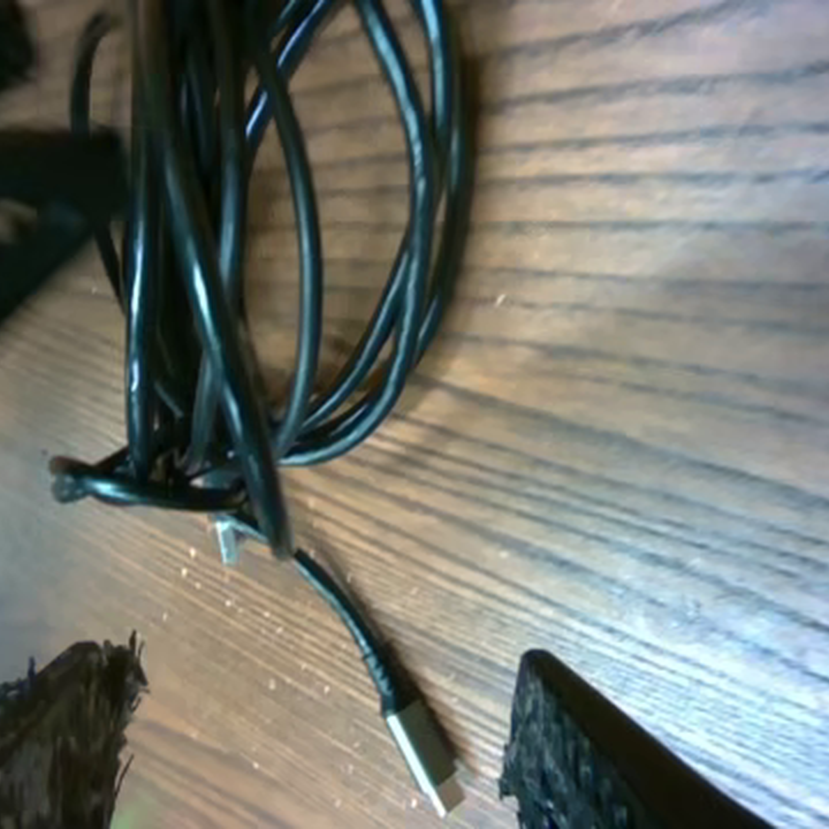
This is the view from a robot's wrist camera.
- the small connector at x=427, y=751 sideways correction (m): right: 0.026
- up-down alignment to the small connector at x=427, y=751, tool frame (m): down: 0.088
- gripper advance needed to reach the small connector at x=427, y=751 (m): 0.066
